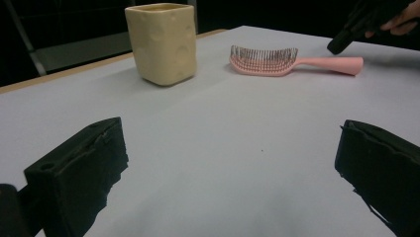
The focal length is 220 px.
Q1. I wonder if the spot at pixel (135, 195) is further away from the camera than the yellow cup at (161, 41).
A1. no

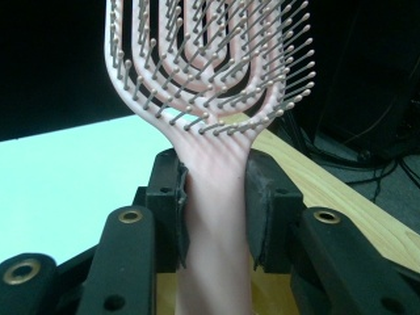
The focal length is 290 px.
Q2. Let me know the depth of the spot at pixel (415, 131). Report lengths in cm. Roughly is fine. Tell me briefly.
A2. The depth is 144 cm.

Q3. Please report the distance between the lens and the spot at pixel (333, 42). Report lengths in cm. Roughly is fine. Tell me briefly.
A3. That's 125 cm.

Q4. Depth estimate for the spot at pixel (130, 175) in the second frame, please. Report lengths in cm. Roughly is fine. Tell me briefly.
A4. It's about 31 cm away.

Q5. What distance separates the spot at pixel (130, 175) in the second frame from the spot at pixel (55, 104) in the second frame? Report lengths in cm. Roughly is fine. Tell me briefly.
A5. approx 77 cm

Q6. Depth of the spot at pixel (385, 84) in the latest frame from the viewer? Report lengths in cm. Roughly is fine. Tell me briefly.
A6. 125 cm, roughly.

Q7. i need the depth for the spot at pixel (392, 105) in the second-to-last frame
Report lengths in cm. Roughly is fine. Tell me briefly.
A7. It's 29 cm away.

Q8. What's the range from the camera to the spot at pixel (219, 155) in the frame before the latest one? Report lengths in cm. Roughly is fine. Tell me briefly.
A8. 22 cm or so.

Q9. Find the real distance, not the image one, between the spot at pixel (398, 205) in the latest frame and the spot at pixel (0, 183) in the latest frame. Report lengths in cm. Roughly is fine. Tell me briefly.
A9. 139 cm or so.

